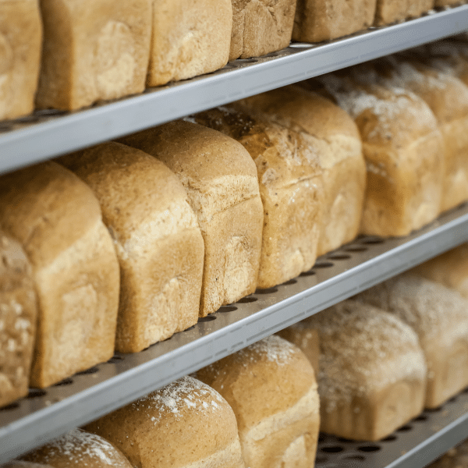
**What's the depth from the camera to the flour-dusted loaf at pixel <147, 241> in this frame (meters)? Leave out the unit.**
0.963

